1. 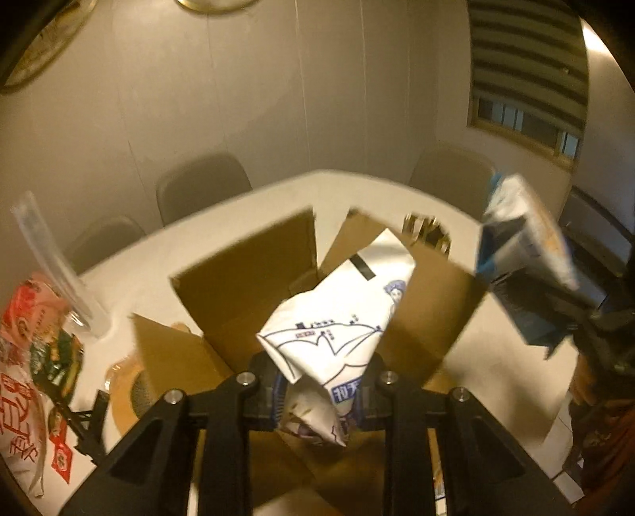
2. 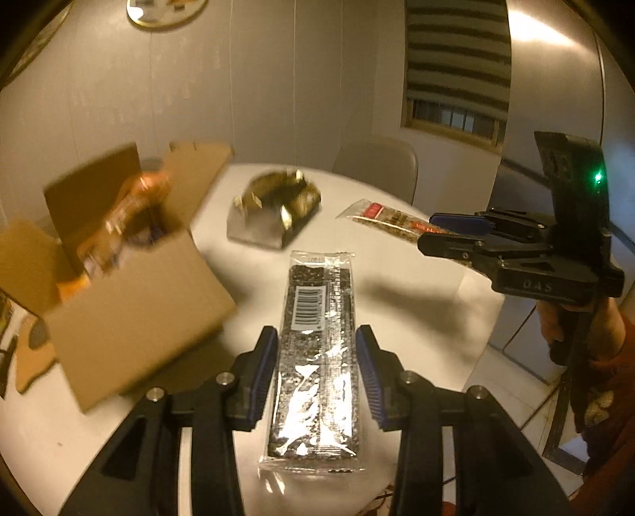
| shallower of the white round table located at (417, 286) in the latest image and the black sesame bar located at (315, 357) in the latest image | The black sesame bar |
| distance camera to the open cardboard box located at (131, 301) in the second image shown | 11.9 cm |
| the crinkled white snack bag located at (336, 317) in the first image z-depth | 9.1 cm |
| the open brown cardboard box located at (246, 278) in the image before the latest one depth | 20.0 cm |
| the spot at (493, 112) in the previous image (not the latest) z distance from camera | 113.7 cm |
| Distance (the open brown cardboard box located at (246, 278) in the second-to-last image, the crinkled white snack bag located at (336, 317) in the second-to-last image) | 12.8 cm |
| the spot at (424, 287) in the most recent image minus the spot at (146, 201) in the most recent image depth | 9.6 cm |
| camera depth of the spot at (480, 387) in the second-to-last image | 23.4 cm |
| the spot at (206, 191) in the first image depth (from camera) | 87.4 cm |
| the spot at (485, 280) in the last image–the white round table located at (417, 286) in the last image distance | 12.2 cm |
